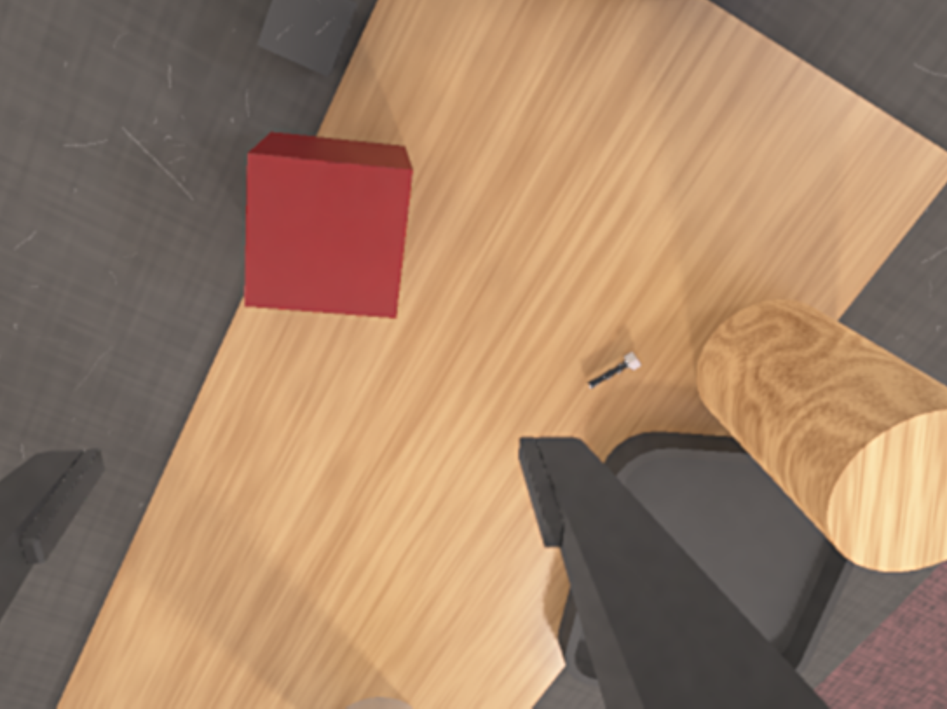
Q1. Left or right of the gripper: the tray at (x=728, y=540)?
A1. Right.

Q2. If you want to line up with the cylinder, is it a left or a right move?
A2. Right.

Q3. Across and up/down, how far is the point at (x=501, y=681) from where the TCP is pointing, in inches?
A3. Right by 2.5 inches, down by 9.7 inches.

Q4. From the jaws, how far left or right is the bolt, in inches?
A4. Right by 4.0 inches.

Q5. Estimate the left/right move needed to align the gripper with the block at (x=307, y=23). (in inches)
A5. Left by 0.5 inches.

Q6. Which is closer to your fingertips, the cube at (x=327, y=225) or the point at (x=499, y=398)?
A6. The cube at (x=327, y=225).

